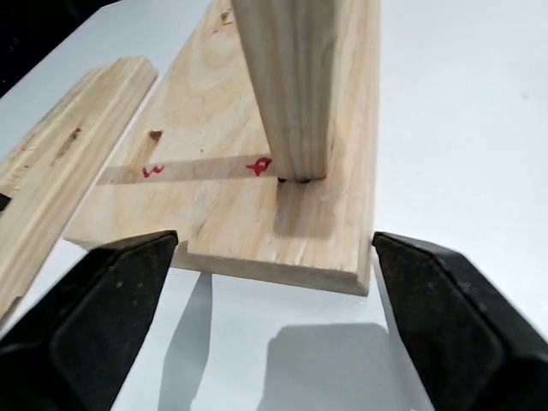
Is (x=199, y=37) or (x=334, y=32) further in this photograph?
(x=199, y=37)

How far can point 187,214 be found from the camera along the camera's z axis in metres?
0.11

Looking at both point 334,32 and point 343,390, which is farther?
point 343,390

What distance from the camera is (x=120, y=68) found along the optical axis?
0.25m

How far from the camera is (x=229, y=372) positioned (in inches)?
3.97

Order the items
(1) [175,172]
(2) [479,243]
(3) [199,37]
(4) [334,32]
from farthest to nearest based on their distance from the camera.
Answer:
(3) [199,37]
(1) [175,172]
(2) [479,243]
(4) [334,32]

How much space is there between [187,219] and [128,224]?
0.110 ft

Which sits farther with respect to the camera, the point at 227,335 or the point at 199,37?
the point at 199,37

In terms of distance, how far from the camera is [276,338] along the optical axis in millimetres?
102

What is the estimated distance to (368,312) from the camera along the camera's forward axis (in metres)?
0.10

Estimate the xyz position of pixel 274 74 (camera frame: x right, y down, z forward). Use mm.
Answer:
(0, -33, 58)

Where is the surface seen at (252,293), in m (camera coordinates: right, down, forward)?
(-0.009, 0.032, 0.115)

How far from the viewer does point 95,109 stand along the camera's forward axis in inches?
8.79

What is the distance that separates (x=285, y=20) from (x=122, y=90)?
0.781 ft

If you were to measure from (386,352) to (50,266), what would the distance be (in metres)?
0.21

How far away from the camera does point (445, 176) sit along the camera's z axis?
0.11 m

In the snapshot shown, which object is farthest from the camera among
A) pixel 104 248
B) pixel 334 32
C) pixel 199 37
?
pixel 199 37

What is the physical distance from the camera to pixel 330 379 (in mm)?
89

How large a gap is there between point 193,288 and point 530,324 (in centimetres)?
11.9

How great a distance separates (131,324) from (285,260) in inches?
1.90

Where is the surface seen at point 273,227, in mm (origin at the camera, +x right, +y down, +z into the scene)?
(0, 2, 95)

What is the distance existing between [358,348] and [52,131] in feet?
0.96

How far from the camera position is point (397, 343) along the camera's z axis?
89 millimetres
